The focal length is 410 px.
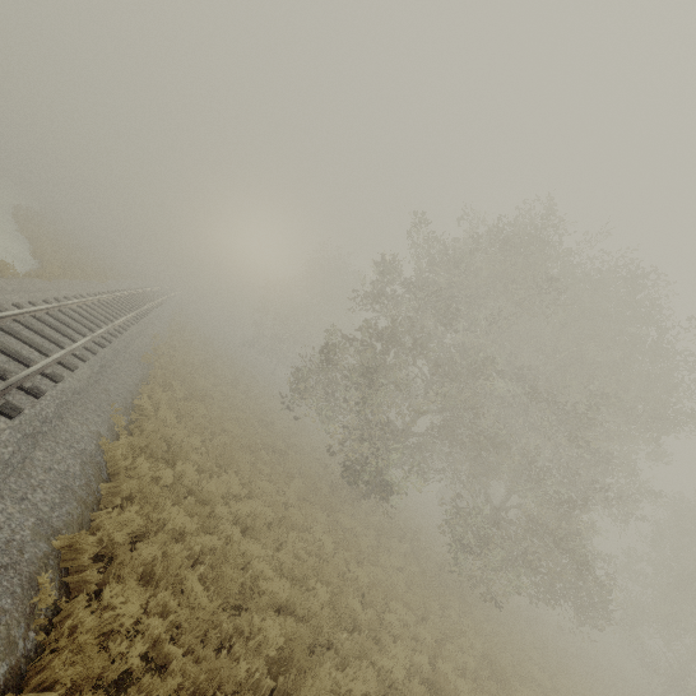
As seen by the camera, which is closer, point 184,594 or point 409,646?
point 184,594

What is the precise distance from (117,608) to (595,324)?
20.7 meters

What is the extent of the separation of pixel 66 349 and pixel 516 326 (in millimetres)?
19896

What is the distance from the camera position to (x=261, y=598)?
7.57 metres

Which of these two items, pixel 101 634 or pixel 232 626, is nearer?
pixel 101 634

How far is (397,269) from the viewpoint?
19.8 meters

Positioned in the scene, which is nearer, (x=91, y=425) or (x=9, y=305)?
(x=91, y=425)

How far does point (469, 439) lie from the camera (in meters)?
18.6

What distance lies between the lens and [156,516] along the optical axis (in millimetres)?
7534

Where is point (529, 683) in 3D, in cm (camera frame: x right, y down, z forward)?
(547, 1006, 1277)

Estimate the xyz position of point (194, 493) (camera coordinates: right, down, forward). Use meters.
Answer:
(-3.69, 3.49, 10.00)

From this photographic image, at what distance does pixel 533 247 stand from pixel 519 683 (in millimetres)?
14626

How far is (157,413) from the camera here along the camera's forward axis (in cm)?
1286

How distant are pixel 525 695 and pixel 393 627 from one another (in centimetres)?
501

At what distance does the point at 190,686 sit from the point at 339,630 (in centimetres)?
421

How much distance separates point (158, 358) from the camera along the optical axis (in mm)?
18517

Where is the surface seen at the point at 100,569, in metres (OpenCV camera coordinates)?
(-3.68, 3.27, 6.23)

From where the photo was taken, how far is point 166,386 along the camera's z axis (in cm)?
1519

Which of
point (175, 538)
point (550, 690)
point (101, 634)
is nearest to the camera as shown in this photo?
point (101, 634)

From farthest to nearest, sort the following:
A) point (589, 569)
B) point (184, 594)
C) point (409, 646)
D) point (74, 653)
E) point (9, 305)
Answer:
point (589, 569), point (9, 305), point (409, 646), point (184, 594), point (74, 653)

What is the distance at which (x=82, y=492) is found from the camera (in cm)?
673
